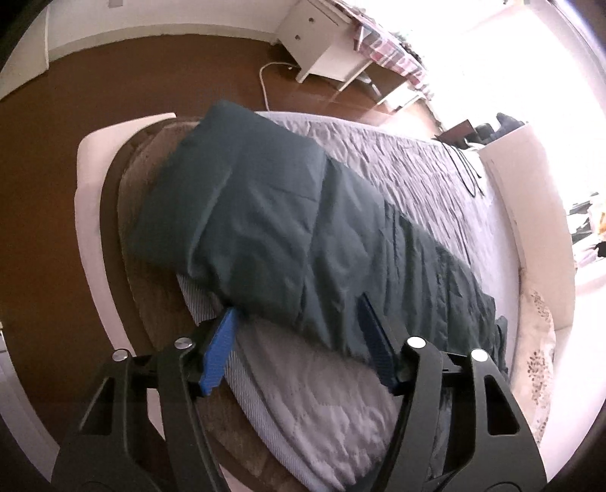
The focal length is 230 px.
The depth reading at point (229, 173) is 104 millimeters.
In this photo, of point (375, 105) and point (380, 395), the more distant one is point (375, 105).
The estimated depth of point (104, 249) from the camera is 87 millimeters.
